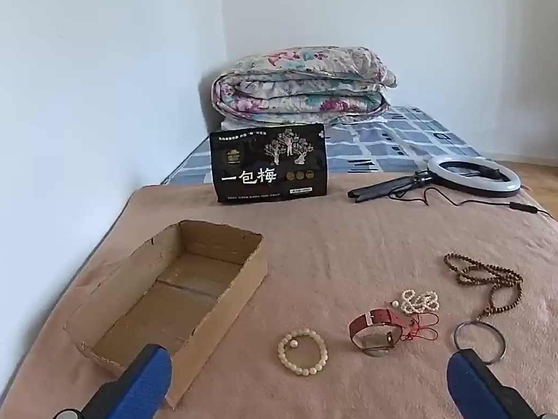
the black snack bag located at (267,163) overall length (centimetres): 23
the cardboard box located at (184,287) depth estimate (centimetres): 46
the black snack bag located at (267,163) vs the red-strap watch closest: red-strap watch
the black snack bag located at (267,163)_width (centimetres): 15
